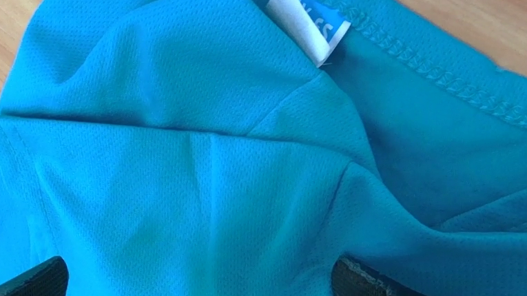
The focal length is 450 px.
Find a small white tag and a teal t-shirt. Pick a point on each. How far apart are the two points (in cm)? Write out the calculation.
Small white tag: pixel (312, 23), depth ~ 13.5 cm
Teal t-shirt: pixel (199, 164), depth ~ 15.0 cm
Gap across the image ~ 5.4 cm
Depth gap = 15.0 - 13.5 = 1.5 cm
Straight-line distance = sqrt(gap across the image**2 + depth gap**2) = sqrt(5.4**2 + 1.5**2) = 5.6 cm
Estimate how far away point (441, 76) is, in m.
0.13
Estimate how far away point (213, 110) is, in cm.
14.6
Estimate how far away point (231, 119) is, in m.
0.14
